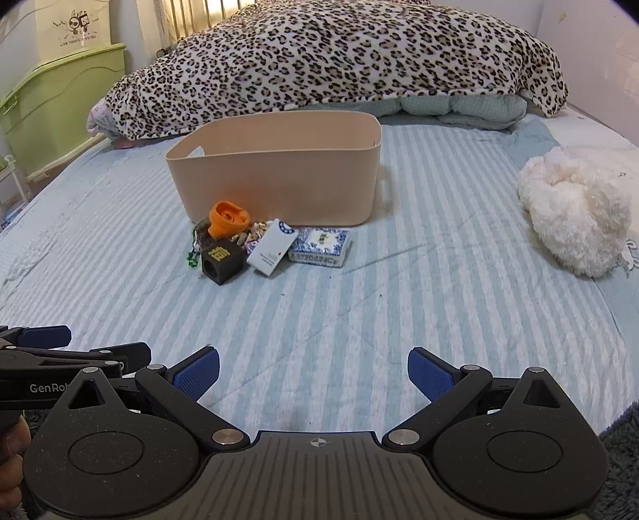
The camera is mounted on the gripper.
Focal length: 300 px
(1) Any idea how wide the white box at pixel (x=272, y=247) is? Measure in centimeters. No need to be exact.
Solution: 3 cm.
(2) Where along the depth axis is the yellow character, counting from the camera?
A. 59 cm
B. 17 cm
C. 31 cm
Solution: C
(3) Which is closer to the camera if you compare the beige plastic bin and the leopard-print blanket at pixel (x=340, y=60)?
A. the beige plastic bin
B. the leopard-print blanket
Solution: A
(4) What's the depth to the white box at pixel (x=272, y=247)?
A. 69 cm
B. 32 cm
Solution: B
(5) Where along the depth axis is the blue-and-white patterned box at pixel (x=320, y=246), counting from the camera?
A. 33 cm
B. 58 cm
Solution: A
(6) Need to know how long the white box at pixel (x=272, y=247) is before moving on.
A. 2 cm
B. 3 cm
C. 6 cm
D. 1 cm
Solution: C
